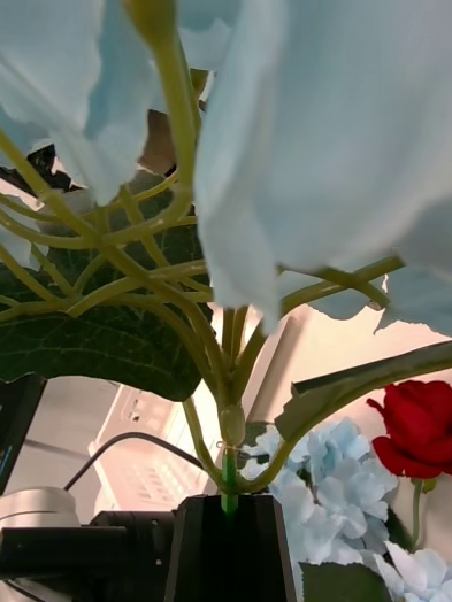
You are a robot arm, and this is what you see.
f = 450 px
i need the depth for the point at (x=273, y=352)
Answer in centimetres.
Roughly 62.6 cm

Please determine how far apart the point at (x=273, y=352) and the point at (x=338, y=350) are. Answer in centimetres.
Roughly 10.9 cm

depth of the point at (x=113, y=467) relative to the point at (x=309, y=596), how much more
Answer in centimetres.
Roughly 40.5 cm

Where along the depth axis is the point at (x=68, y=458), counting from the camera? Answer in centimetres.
Roughly 199.0 cm

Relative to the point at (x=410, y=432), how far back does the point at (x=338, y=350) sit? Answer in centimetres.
Roughly 18.4 cm

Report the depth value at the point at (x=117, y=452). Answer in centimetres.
Roughly 78.3 cm

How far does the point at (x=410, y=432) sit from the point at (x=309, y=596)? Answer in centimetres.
Roughly 14.0 cm

